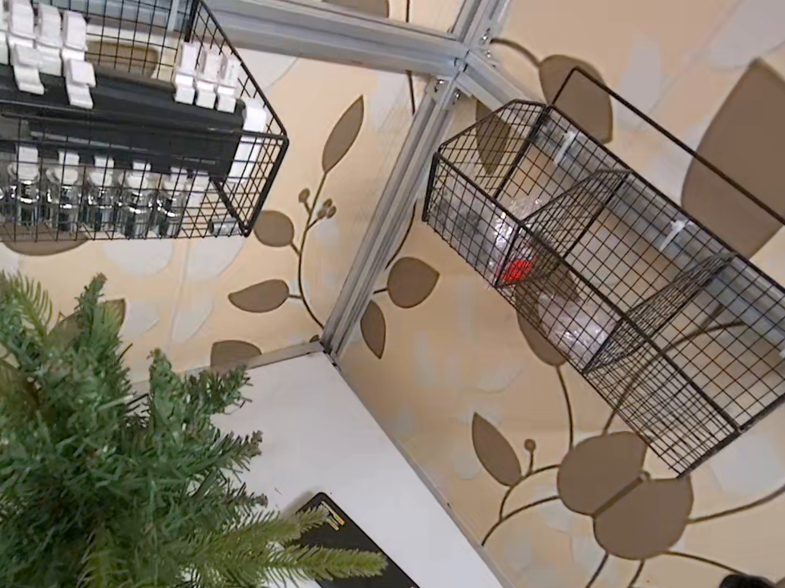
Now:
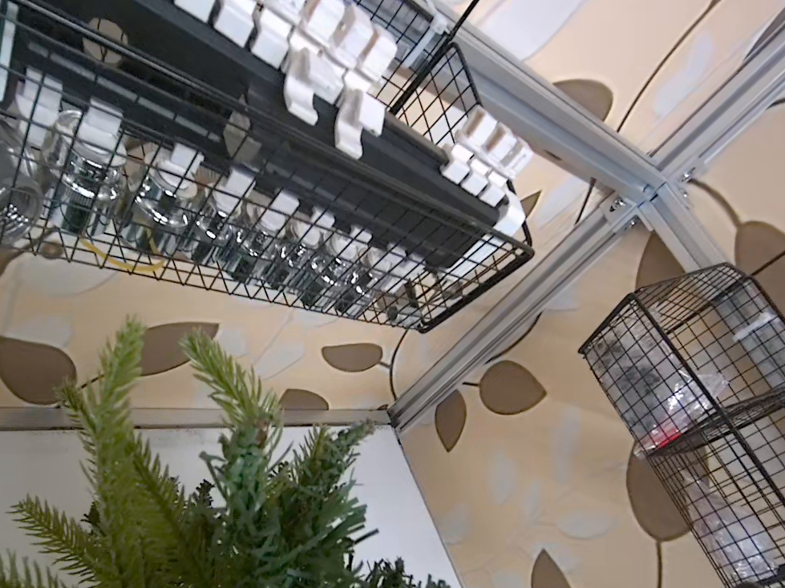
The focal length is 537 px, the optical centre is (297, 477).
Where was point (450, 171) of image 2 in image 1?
[180, 96]
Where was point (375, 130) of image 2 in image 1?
[92, 83]
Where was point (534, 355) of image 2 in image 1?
[420, 244]
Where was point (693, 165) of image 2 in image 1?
[487, 26]
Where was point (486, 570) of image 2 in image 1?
[438, 451]
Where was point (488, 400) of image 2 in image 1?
[398, 299]
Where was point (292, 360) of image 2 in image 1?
[205, 315]
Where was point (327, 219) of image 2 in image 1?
[108, 162]
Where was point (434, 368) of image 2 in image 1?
[345, 287]
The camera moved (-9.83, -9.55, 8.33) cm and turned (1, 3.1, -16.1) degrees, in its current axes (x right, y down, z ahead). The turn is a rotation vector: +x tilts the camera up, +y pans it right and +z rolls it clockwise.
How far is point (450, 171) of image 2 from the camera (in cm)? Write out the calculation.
Same point in image 1: (180, 96)
Lens distortion: small, but non-square pixels can throw off triangulation
Estimated depth ≈ 24.9 cm
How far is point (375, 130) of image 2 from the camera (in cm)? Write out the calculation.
Same point in image 1: (92, 83)
Lens distortion: small, but non-square pixels can throw off triangulation
Estimated depth ≈ 20.7 cm
